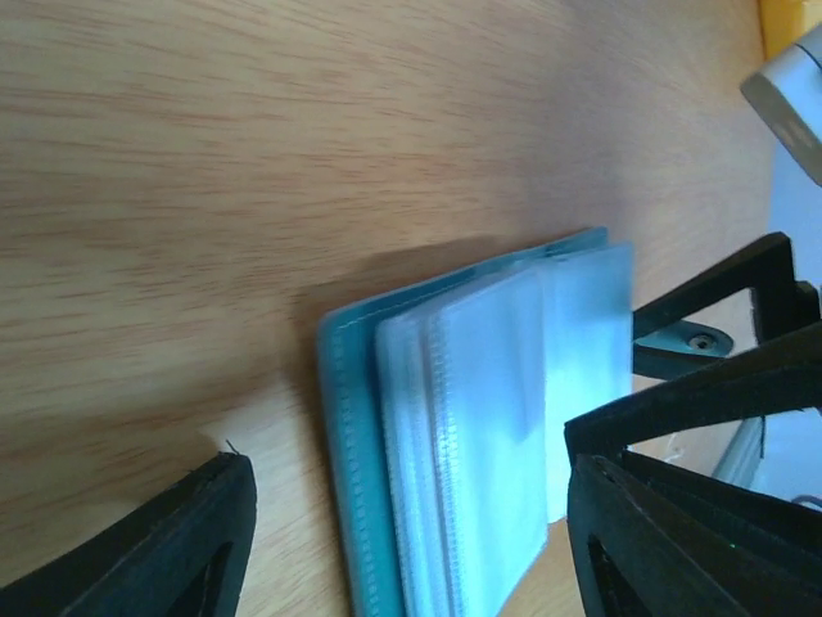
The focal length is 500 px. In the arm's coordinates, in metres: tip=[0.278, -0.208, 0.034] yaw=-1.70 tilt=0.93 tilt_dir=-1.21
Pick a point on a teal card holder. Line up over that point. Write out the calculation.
Teal card holder: at (347, 339)
Going straight down, the gripper lands at: (334, 454)
Offset right in the picture ≈ 0.002 m
Offset up in the picture ≈ 0.025 m
Picture right, in the arm's axes = (cos(yaw), sin(yaw)) = (cos(-1.70), sin(-1.70)) = (-0.129, -0.992)
Picture up, in the arm's axes = (-sin(yaw), cos(yaw)) = (0.992, -0.129)
Move = offset right × picture right + offset up × picture up = 0.002 × (-0.129, -0.992) + 0.025 × (0.992, -0.129) = (0.025, -0.005) m
Goal = tip + move = (0.278, -0.208) + (0.025, -0.005) = (0.303, -0.213) m
Length of the move = √(0.025² + (-0.005)²) = 0.025 m
Lined up to begin with (within 0.02 m)? 0.025 ≥ 0.02, so no
